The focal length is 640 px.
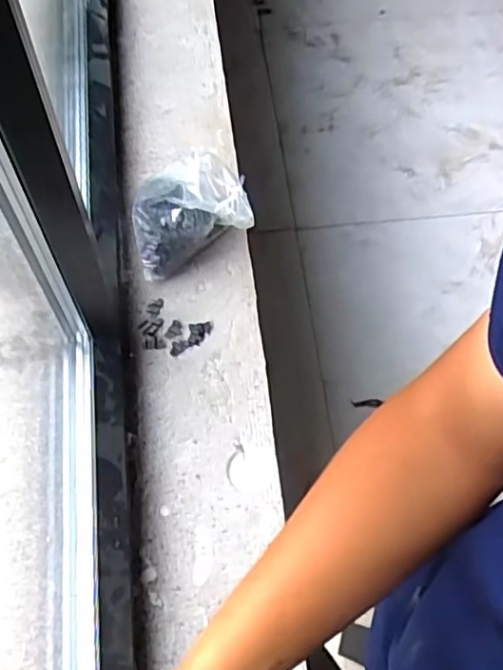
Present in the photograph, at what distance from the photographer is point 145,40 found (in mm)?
1279

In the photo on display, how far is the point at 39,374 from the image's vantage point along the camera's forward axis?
925mm

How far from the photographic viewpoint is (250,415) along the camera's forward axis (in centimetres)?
90.4

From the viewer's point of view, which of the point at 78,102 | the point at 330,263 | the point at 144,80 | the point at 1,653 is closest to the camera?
the point at 1,653

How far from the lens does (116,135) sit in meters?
1.148

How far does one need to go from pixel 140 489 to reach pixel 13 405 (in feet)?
0.769

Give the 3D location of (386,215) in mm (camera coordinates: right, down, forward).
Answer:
(372, -328, 1826)

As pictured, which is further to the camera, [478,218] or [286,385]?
[478,218]

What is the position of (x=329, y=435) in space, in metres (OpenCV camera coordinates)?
(0.183, 0.240, 1.504)

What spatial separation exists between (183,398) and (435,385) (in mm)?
531

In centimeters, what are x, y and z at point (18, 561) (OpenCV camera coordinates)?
(-30.4, 29.5, 80.3)

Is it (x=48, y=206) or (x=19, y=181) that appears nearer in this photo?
(x=19, y=181)

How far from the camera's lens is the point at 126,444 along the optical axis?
2.829ft

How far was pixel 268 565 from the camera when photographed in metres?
0.419

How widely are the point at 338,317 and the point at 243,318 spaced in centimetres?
77.2

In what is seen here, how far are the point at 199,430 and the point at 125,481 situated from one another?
0.129 metres

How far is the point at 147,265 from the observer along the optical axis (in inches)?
38.78

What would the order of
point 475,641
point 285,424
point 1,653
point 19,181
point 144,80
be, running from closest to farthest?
point 475,641 < point 19,181 < point 1,653 < point 144,80 < point 285,424

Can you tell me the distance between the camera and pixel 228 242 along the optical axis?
3.349 ft

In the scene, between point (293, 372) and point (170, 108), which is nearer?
point (170, 108)

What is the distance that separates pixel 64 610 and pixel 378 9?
2171 mm

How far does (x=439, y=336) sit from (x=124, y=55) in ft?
3.246

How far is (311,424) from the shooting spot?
1.510 m
